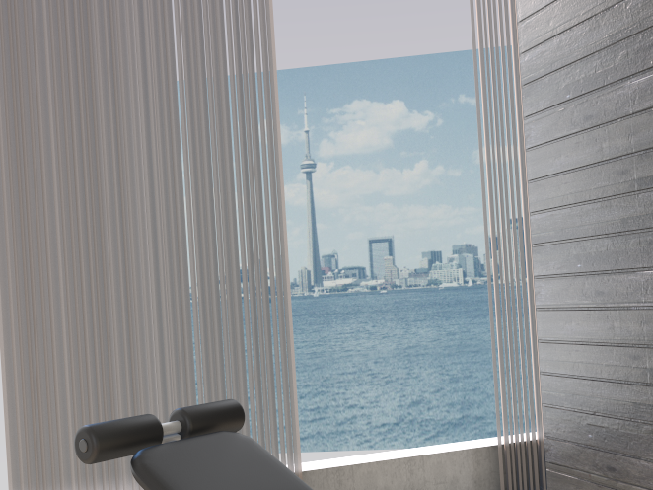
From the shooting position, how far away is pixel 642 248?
2824 mm

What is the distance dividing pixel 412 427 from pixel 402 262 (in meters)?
6.19

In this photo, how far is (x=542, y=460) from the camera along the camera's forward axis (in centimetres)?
391

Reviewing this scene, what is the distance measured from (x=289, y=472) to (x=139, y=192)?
1749 millimetres

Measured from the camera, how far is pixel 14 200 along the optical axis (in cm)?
327

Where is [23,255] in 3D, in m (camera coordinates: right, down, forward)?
(-1.12, 0.04, 3.26)

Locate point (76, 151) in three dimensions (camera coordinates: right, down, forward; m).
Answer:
(-0.94, -0.35, 3.35)

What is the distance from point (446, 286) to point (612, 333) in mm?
29687

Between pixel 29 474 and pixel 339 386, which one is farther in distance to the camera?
pixel 339 386

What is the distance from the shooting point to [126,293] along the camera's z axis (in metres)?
3.40

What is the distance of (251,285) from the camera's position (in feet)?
11.6

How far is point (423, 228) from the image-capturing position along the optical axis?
32699mm

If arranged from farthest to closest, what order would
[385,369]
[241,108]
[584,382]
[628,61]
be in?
[385,369]
[241,108]
[584,382]
[628,61]

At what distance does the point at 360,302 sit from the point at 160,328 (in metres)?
29.7

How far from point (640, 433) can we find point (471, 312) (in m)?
29.7

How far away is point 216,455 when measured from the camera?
191cm

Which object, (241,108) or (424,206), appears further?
(424,206)

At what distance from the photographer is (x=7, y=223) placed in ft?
10.7

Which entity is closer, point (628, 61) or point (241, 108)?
point (628, 61)

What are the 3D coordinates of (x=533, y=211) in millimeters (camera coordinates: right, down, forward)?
(813, -131, 3428)

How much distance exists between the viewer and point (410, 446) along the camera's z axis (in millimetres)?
32389

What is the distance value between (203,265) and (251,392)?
0.54 metres

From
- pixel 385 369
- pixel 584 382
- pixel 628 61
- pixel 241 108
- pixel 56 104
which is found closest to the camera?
pixel 628 61
